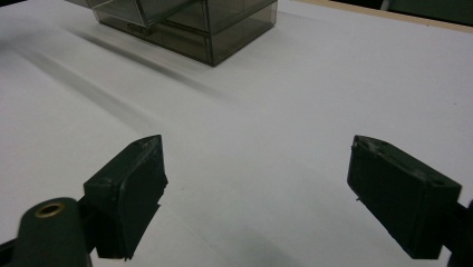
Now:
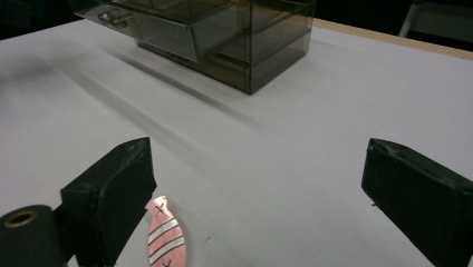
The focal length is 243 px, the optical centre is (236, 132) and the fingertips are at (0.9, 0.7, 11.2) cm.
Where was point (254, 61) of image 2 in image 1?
[214, 30]
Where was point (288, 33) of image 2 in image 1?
[251, 3]
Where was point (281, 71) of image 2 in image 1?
[247, 43]
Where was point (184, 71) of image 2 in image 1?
[147, 46]
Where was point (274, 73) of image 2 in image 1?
[240, 45]
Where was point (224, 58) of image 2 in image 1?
[185, 28]
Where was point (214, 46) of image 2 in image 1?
[165, 11]
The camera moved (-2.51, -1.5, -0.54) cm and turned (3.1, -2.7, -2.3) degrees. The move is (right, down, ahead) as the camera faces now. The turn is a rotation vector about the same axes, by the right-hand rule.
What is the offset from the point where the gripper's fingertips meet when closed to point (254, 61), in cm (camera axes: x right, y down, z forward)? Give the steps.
Match in image 1: (214, 30)
Lens distortion: small
With the camera's turn undone = (214, 30) rotated by (-3.1, 2.7, 2.3) degrees = (230, 45)
Disparity in x = 230 - 254 = -24 px
Pixels from centre = 230 - 236 = -6 px
Depth = (focal length × move right - pixels from centre × move ahead) / disparity = (243 × (-2.51) - (-6) × (-0.54)) / (-24) = (-609.93 - 3.24) / (-24) = -613.17 / (-24) = 25.5 cm
Right of the camera = (x - centre x) × depth / focal length = (254 - 236) × 25.5 / 243 = 1.9 cm
Down from the camera = (y - centre y) × depth / focal length = (61 - 132) × 25.5 / 243 = -7.5 cm
Offset = (right, down, depth) - fingertips = (1.9, -7.5, 25.5) - (0.9, 0.7, 11.2) = (1.0, -8.2, 14.3) cm
Would the fingertips close on that exact spot? no
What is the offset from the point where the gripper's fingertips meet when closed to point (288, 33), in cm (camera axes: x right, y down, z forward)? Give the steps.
Match in image 1: (251, 3)
Lens distortion: small
With the camera's turn undone = (251, 3) rotated by (-3.1, 2.7, 2.3) degrees = (267, 20)
Disparity in x = 267 - 288 = -21 px
Pixels from centre = 267 - 236 = 31 px
Depth = (focal length × move right - pixels from centre × move ahead) / disparity = (243 × (-2.51) - 31 × (-0.54)) / (-21) = (-609.93 - (-16.74)) / (-21) = -593.19 / (-21) = 28.2 cm
Right of the camera = (x - centre x) × depth / focal length = (288 - 236) × 28.2 / 243 = 6.0 cm
Down from the camera = (y - centre y) × depth / focal length = (33 - 132) × 28.2 / 243 = -11.5 cm
Offset = (right, down, depth) - fingertips = (6.0, -11.5, 28.2) - (0.9, 0.7, 11.2) = (5.1, -12.2, 17.0) cm
Would the fingertips close on that exact spot? no
